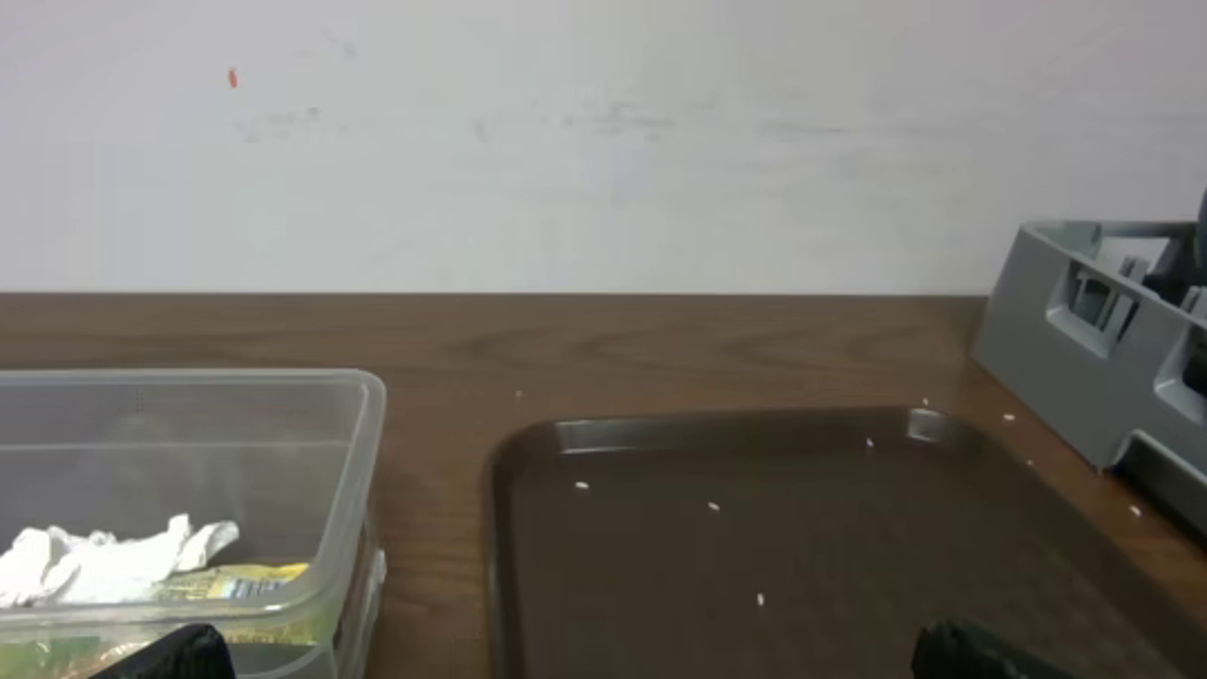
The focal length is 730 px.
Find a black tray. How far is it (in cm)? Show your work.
Location: (734, 555)
Opposite edges: (495, 608), (1172, 604)
Apparent span = sqrt((1172 - 495)^2 + (608 - 604)^2) = 677 px
Actual span ≈ 30.4 cm
Distance = focal length * actual span / apparent span = 730 * 30.4 / 677 = 32.8 cm
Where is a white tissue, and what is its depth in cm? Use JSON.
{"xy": [59, 568], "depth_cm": 28.6}
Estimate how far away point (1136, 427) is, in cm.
40.4
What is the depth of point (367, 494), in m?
0.240
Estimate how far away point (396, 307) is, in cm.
59.5
